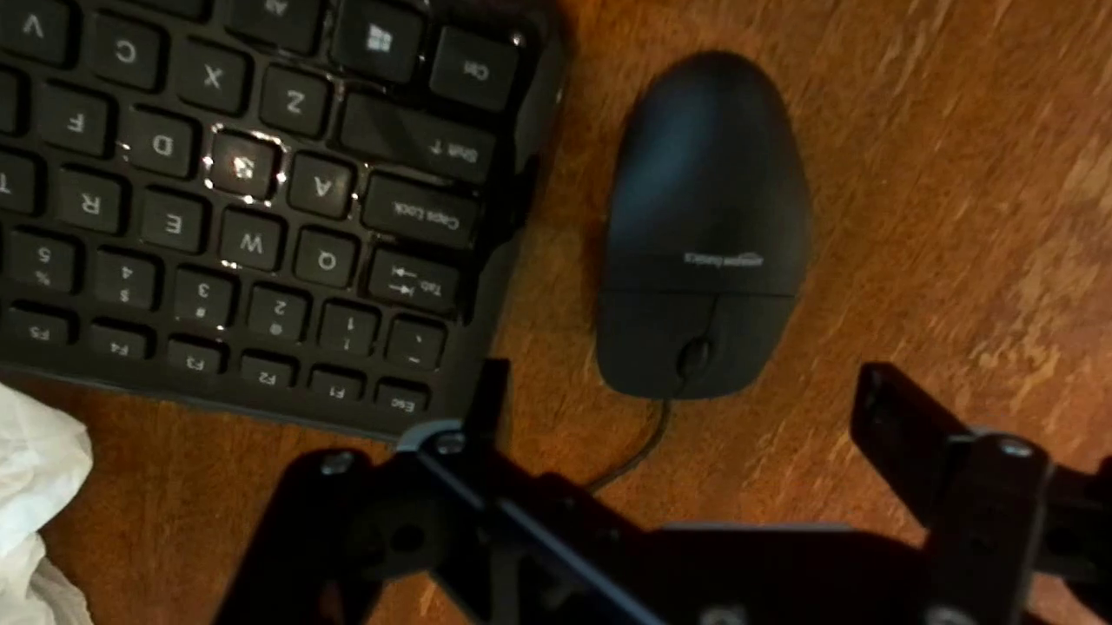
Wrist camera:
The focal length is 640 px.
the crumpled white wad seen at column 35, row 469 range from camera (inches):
7.5
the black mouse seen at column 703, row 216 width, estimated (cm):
5.8
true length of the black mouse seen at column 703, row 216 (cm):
10.4
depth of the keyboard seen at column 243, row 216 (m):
0.163
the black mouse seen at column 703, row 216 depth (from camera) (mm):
168
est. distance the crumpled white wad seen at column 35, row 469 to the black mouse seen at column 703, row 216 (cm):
20.9
